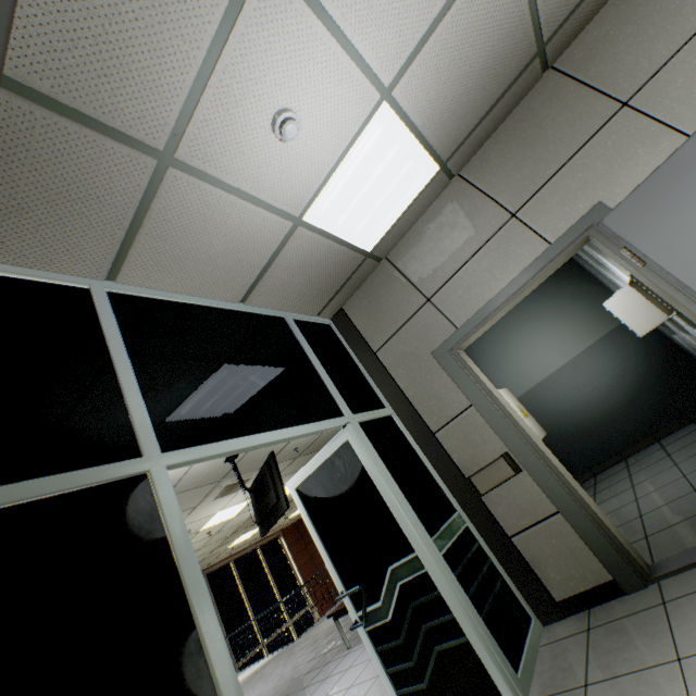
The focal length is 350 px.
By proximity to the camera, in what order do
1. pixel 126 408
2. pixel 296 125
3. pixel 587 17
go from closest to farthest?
1. pixel 126 408
2. pixel 296 125
3. pixel 587 17

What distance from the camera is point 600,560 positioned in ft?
8.13

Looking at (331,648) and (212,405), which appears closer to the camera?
(212,405)

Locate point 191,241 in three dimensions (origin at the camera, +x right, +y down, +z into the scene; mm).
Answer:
(-1034, -702, 2305)

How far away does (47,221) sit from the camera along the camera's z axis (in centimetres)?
178

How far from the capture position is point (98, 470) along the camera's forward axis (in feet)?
4.77

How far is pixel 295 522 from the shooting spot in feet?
57.1

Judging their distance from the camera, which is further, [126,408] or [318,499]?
[318,499]

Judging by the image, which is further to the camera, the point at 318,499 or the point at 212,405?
the point at 318,499

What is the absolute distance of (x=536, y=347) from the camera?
20.1 ft

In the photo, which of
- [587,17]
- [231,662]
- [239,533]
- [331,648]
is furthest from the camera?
[239,533]

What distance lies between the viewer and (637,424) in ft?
17.3

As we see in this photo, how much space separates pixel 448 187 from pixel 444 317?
1.22 m

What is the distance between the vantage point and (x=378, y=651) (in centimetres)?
267

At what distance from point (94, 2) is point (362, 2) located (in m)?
1.22

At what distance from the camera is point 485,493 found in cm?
292

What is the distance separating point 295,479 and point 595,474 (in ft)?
16.6

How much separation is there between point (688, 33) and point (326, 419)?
366 centimetres

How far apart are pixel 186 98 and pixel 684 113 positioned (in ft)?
10.3

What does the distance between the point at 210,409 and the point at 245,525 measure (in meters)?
10.7

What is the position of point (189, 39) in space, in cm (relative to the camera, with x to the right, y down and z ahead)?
(-70, -136, 153)

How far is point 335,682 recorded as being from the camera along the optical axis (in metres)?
4.41

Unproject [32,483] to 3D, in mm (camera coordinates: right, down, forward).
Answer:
(-1168, 501, 1287)
